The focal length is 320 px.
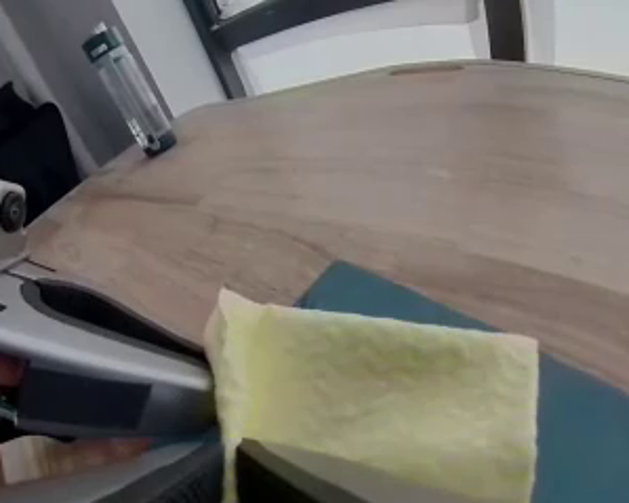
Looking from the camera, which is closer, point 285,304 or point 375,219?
point 285,304

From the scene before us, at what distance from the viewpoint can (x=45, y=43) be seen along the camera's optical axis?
0.974 meters

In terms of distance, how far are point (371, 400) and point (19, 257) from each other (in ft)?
0.511

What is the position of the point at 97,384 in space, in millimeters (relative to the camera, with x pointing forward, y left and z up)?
(72, 61, -38)

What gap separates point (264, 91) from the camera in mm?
1147

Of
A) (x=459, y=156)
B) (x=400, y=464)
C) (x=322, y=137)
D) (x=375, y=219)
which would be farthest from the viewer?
(x=322, y=137)

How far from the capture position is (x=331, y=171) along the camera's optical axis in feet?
0.910

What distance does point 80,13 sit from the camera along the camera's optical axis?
809 mm

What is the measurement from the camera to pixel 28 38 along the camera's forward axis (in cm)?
90.7

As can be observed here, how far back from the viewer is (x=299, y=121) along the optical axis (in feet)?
1.383

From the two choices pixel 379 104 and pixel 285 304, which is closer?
pixel 285 304

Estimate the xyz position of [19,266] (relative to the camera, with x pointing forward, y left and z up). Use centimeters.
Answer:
(9.4, 11.9, -0.3)

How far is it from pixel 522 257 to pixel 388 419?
4.25 inches

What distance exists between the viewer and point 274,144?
37.4cm

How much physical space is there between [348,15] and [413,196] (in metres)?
0.857

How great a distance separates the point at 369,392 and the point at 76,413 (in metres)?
0.099

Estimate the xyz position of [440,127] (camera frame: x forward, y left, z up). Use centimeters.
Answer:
(29.4, -12.0, 11.5)

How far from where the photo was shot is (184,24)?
0.928 metres

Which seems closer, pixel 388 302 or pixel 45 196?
pixel 388 302

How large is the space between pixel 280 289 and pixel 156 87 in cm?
104.3

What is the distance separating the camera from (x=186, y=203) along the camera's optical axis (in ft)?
1.043

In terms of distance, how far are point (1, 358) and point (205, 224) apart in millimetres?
218

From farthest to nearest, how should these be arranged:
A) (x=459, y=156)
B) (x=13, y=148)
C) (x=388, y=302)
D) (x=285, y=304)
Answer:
(x=13, y=148) → (x=459, y=156) → (x=285, y=304) → (x=388, y=302)
